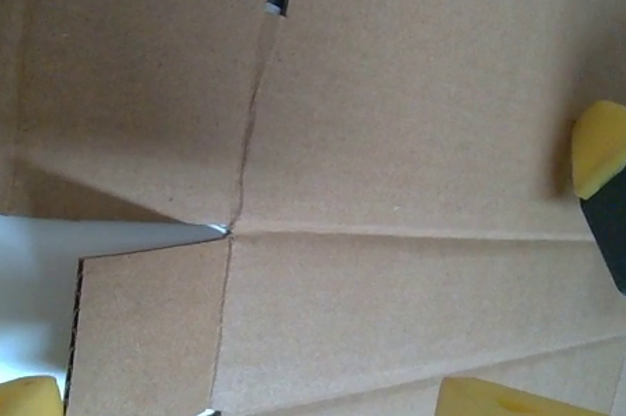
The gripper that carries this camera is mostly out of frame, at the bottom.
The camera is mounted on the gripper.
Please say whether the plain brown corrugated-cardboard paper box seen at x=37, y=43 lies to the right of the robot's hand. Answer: No
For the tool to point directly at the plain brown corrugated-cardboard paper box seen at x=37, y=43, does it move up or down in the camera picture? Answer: Up
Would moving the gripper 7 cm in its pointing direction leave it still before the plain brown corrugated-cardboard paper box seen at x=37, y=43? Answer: No
